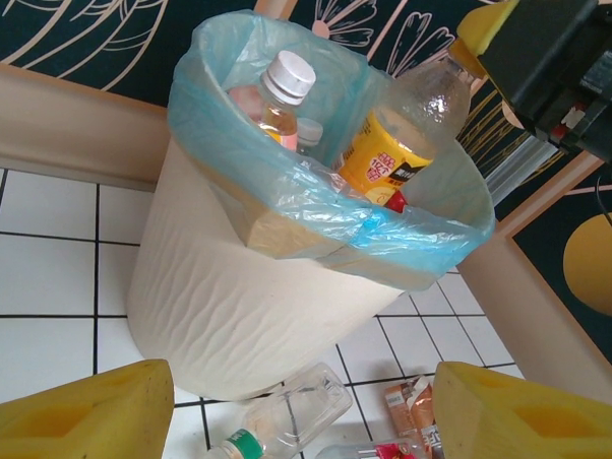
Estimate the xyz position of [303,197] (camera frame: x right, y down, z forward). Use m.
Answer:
(-0.001, -0.016, 0.204)

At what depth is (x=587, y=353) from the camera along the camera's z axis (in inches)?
27.70

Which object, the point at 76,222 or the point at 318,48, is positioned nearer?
the point at 318,48

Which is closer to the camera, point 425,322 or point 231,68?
point 231,68

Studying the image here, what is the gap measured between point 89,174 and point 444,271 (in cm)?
47.6

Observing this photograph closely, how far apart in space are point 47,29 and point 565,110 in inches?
18.77

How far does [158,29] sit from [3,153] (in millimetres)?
251

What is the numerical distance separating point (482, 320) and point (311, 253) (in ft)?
2.19

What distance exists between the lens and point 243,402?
1.403 ft

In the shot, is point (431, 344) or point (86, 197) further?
point (431, 344)

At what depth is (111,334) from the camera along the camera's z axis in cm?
40.3

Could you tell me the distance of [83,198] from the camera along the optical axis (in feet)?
1.63

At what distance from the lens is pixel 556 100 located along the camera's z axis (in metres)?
0.22

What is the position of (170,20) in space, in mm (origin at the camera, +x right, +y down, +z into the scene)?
(-151, -232, 441)

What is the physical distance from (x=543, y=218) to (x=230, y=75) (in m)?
0.70

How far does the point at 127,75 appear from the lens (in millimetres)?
472

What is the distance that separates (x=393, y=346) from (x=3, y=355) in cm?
47.9

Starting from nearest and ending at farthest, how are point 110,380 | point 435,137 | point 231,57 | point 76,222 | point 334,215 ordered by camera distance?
1. point 110,380
2. point 334,215
3. point 435,137
4. point 231,57
5. point 76,222

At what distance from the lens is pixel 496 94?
2.233 ft

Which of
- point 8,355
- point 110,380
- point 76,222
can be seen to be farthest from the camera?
point 76,222

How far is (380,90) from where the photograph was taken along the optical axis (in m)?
0.42

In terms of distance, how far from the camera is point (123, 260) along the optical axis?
0.47 metres

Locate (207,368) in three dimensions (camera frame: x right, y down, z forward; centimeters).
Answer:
(-8.9, 12.6, 36.1)
